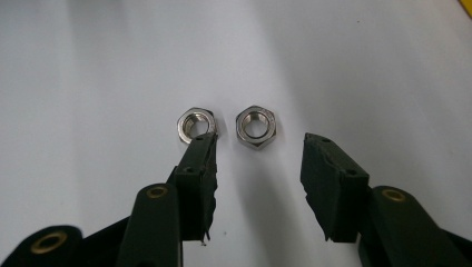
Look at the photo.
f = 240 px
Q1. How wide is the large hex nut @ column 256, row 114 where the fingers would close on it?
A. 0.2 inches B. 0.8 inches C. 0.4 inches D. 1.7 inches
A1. B.

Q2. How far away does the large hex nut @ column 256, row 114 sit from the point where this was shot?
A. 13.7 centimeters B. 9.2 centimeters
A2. A.

